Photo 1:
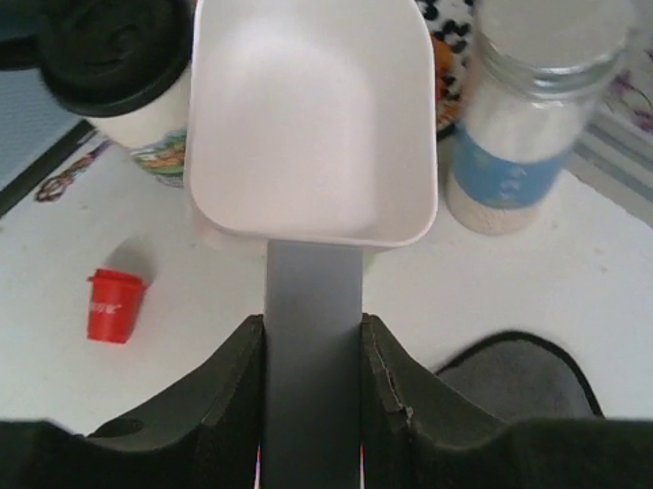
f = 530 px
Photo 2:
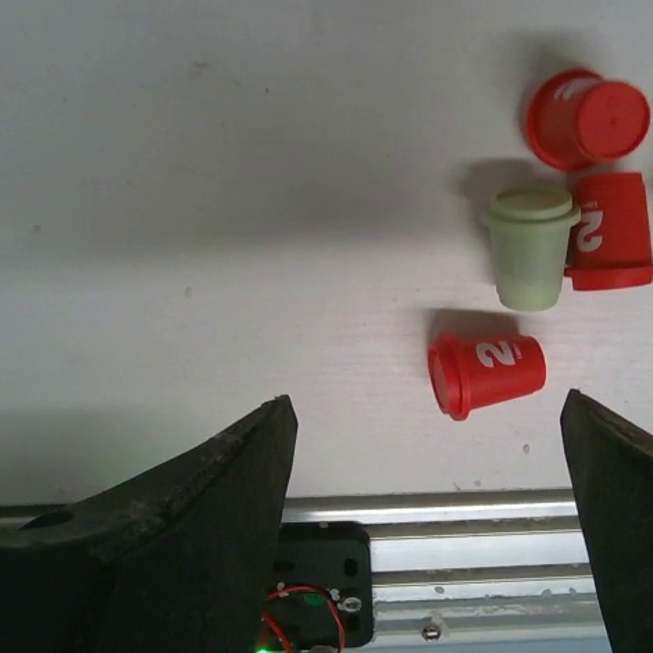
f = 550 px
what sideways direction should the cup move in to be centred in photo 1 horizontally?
right

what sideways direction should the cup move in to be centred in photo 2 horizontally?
left

